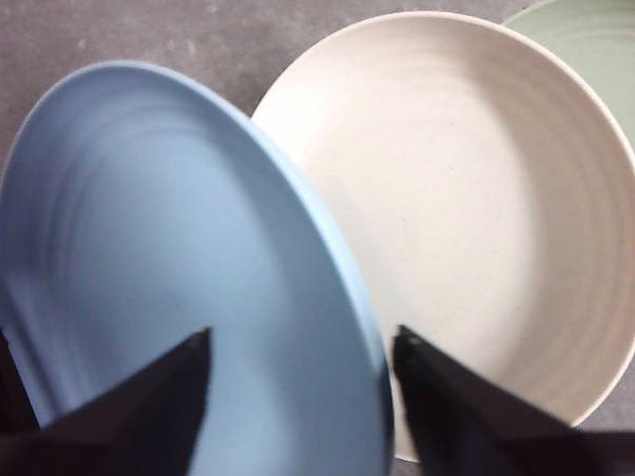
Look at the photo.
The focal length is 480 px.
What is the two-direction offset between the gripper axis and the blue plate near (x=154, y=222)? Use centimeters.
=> Left: 5.2 centimeters and up: 1.9 centimeters
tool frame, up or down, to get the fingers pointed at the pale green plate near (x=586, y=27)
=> Up
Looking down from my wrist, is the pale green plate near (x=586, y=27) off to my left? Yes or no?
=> No
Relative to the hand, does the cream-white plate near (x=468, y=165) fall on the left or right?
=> Right
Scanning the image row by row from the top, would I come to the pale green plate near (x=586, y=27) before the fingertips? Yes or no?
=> Yes
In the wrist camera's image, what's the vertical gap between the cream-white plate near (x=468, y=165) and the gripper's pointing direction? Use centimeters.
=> Up: 2.9 centimeters
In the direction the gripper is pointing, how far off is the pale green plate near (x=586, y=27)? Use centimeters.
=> 21.3 centimeters
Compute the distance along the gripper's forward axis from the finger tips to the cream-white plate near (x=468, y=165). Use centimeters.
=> 10.0 centimeters
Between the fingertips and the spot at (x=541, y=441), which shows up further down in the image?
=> The spot at (x=541, y=441)
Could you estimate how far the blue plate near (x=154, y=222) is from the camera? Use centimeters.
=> 17.0 centimeters
